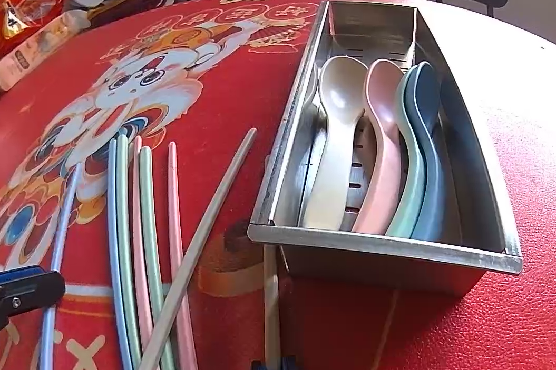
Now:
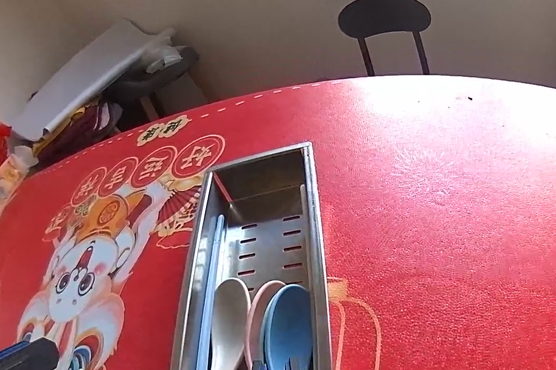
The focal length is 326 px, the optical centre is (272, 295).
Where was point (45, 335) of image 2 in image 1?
[85, 121]
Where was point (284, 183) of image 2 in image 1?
[385, 35]
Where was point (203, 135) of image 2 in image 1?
[297, 1]
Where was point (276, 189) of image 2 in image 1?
[378, 36]
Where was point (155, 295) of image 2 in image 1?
[245, 77]
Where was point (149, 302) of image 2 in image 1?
[237, 81]
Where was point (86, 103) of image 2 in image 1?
out of view
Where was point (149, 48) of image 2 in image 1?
out of view
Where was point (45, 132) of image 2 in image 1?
out of view
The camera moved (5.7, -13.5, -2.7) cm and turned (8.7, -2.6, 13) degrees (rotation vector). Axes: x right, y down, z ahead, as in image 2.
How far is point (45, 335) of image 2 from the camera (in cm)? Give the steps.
Same point in image 1: (85, 121)
Lens distortion: too large to triangulate
Depth by eye ≈ 30.8 cm
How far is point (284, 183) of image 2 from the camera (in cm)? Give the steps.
Same point in image 1: (385, 35)
Lens distortion: too large to triangulate
Depth by eye ≈ 28.1 cm
